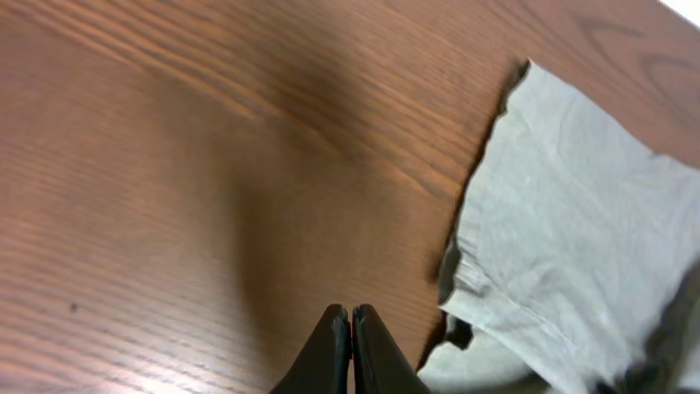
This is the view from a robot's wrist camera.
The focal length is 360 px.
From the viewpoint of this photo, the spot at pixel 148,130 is 22.1 centimetres away.
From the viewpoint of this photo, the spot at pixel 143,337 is 20.1 centimetres away.
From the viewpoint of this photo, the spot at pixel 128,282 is 20.3 centimetres away.
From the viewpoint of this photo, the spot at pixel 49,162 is 20.2 centimetres away.
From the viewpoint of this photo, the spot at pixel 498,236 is 29.0 centimetres away.
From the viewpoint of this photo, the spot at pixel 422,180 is 27.8 centimetres away.
